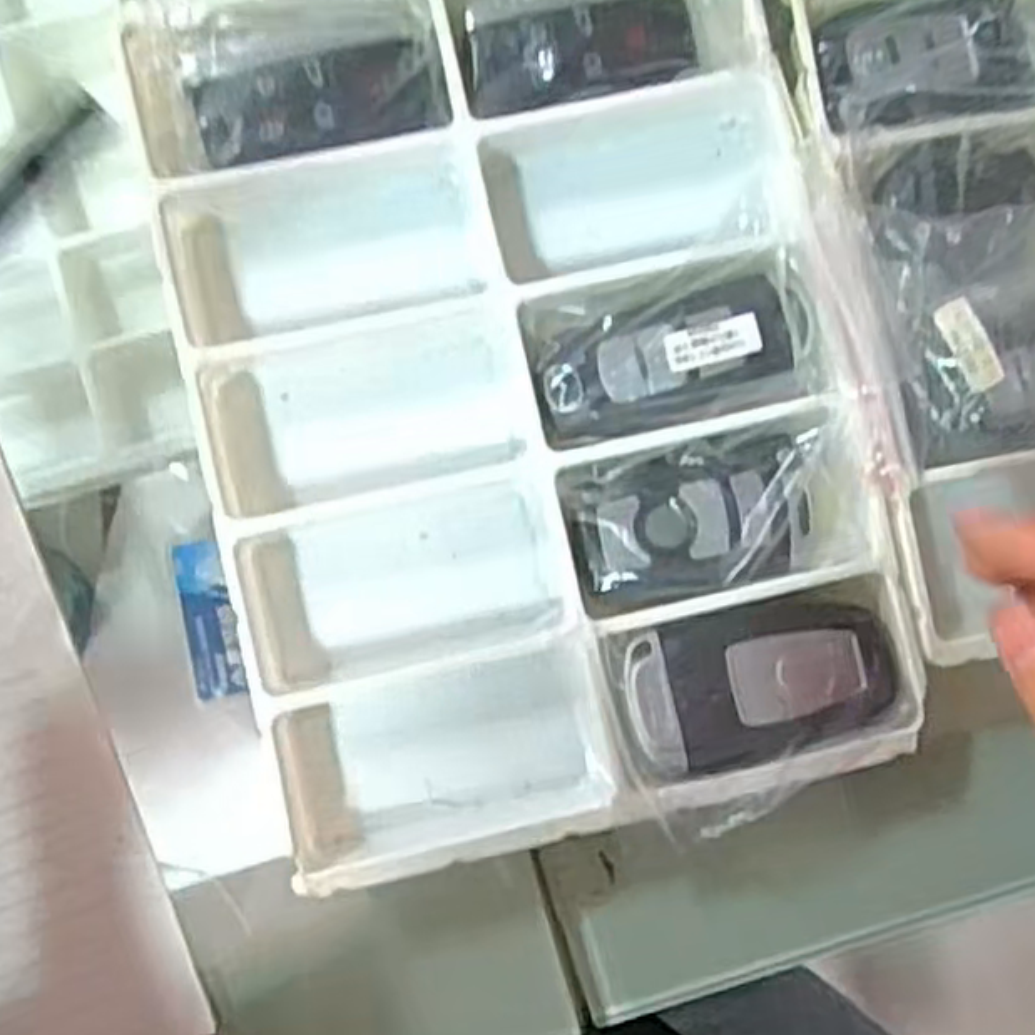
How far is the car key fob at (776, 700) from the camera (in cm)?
29.1
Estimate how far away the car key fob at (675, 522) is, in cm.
30.2
